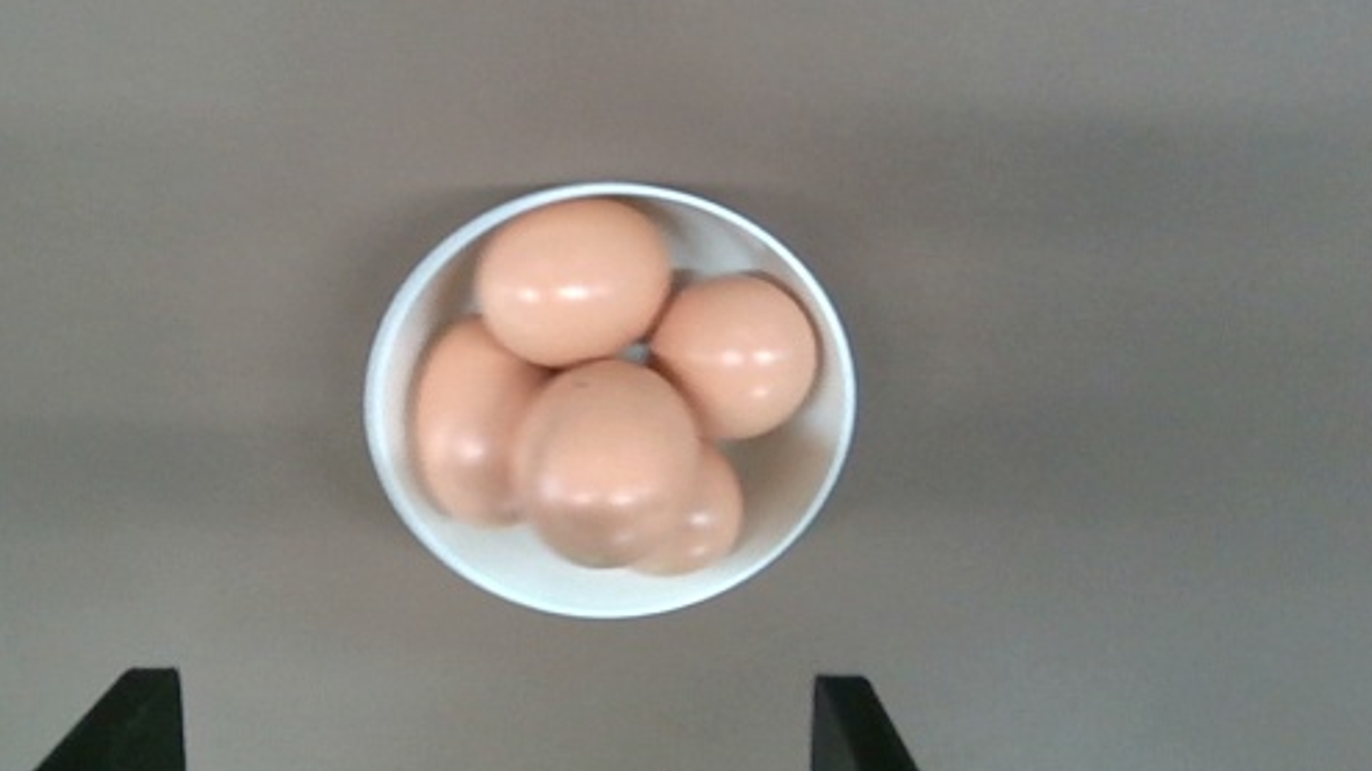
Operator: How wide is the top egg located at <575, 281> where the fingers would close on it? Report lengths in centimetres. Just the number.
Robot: 4.7
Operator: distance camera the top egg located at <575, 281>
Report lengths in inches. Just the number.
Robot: 9.7
